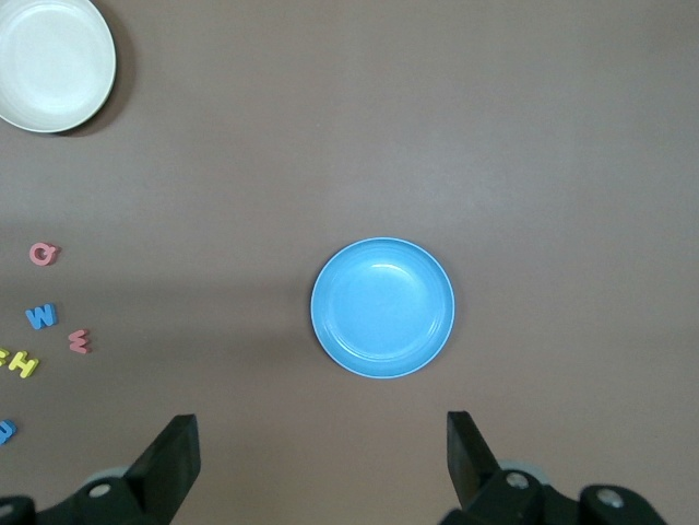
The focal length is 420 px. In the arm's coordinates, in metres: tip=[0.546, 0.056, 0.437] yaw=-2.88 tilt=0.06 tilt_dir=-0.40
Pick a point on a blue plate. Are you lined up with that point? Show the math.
Blue plate: at (382, 301)
Spot straight below the gripper: (355, 282)
Error right in the picture: about 0.038 m
Error up in the picture: about -0.028 m
Picture right, in the arm's axes = (cos(yaw), sin(yaw)) = (cos(-2.88), sin(-2.88)) = (-0.966, -0.259)
Picture up, in the arm's axes = (-sin(yaw), cos(yaw)) = (0.259, -0.966)
Move = error right * picture right + error up * picture up = 0.038 * (-0.966, -0.259) + (-0.028) * (0.259, -0.966) = (-0.044, 0.017) m
New position = tip + move = (0.546, 0.056) + (-0.044, 0.017) = (0.502, 0.073) m
Length of the move = sqrt((-0.044)^2 + 0.017^2) = 0.047 m
Lined up (within 0.02 m)? 0.047 >= 0.02, so no
